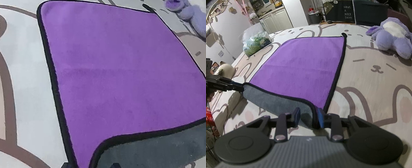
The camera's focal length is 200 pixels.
**If you stretched a string from the spot at pixel (80, 14) straight to the purple plush toy at (202, 16), how long would it be (cm)? Round it. Number only.**
35

**Guess how far the purple plush toy at (202, 16) is from the lens. In cm, please. Round it. Number only.**
47

**Say the depth of the spot at pixel (80, 14). In cm, please. Round it. Number only.**
33

**How distant is the purple towel at (119, 67) from the spot at pixel (160, 129) (cm)? Round it. Number only.**
10

**Who is nearer to the camera, the spot at pixel (67, 109) or the spot at pixel (16, 47)?**
spot at pixel (67, 109)

